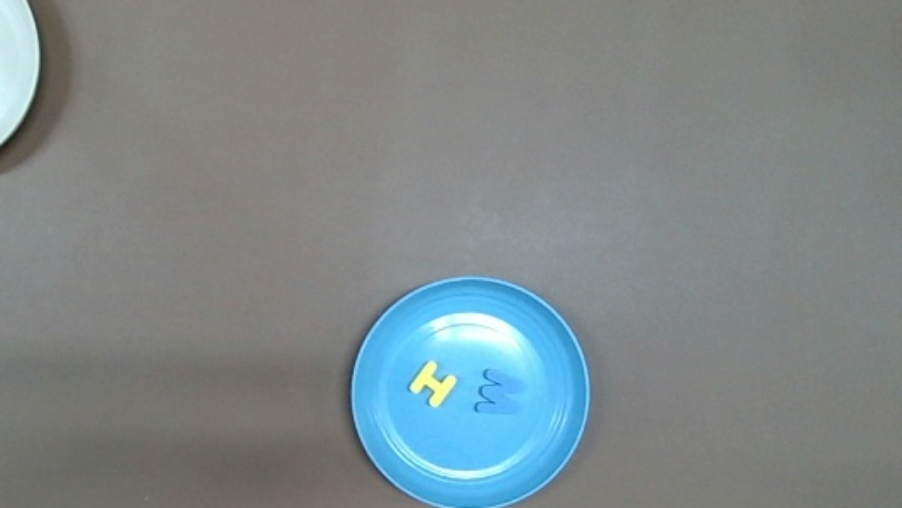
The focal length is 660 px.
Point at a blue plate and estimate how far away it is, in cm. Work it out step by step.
Location: (471, 381)
Edges: (352, 394), (589, 394)
Apparent size = 589 - 352 = 237 px
Actual size ≈ 19.7 cm
Depth = focal length · actual size / apparent size = 660 · 19.7 / 237 = 54.9 cm
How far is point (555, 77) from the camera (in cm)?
55.0
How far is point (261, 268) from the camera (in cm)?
57.2
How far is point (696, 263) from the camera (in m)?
0.55
